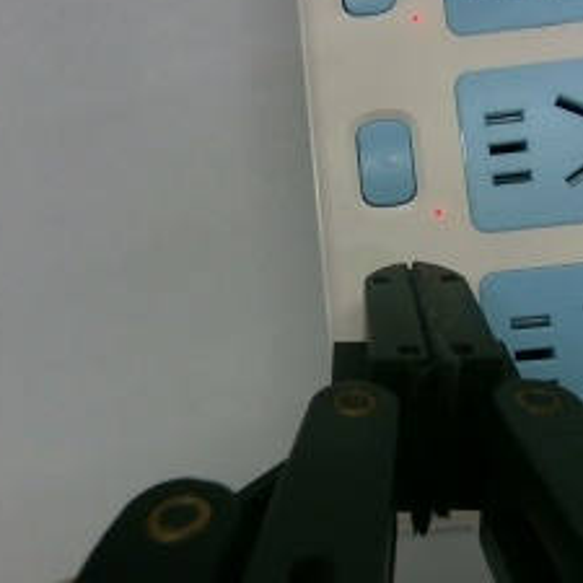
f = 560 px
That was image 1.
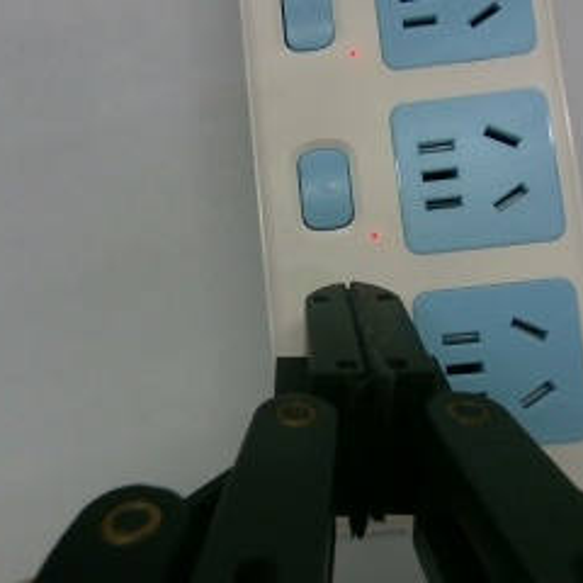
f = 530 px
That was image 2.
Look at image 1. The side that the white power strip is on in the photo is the right.
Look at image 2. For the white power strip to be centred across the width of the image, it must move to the left.
